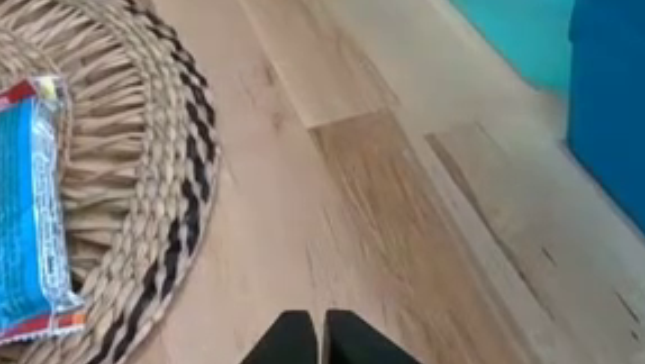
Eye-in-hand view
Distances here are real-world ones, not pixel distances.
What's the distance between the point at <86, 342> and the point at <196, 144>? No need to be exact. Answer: 4 in
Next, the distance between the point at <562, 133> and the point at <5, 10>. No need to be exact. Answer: 11 in
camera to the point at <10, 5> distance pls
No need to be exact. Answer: 16 in
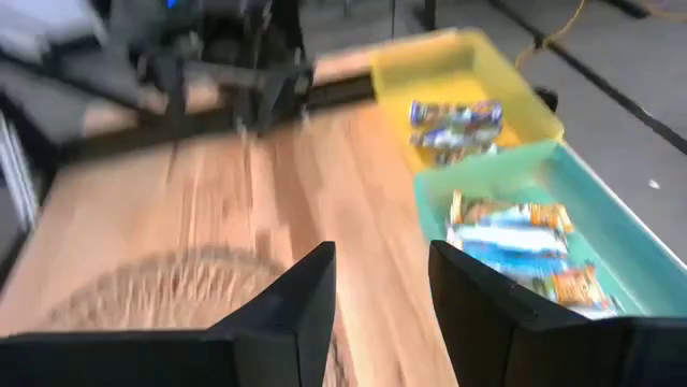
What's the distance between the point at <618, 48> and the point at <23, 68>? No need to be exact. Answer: 105 in
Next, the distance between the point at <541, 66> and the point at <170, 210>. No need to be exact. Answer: 86 in
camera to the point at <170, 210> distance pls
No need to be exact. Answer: 20 in
